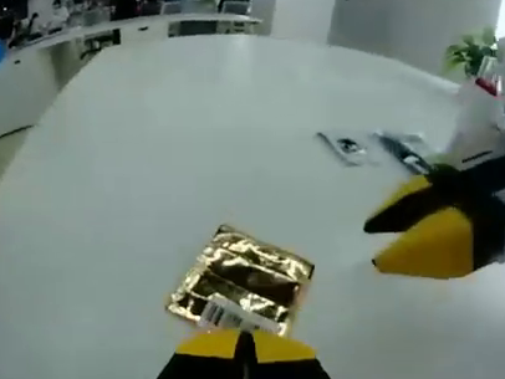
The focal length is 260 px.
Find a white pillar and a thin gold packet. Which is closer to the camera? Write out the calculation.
White pillar: at (302, 5), depth ≈ 202.0 cm
Thin gold packet: at (261, 277), depth ≈ 14.4 cm
Compare the depths: 14.4 < 202.0
Answer: thin gold packet
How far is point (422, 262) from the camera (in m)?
0.097
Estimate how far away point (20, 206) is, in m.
0.165
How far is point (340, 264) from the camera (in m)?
0.157
